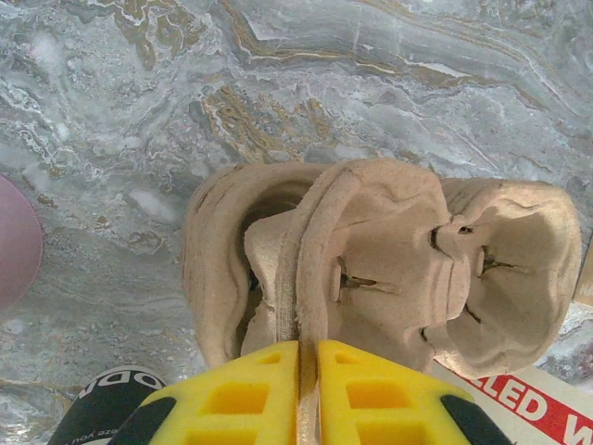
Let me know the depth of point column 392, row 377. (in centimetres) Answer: 7.0 cm.
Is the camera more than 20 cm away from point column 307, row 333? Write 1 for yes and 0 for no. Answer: 0
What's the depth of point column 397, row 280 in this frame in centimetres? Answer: 16.8 cm.
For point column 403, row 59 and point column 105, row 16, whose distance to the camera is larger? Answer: Point column 403, row 59.
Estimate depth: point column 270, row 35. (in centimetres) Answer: 26.4 cm.
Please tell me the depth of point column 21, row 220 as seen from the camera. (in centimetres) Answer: 22.2 cm.
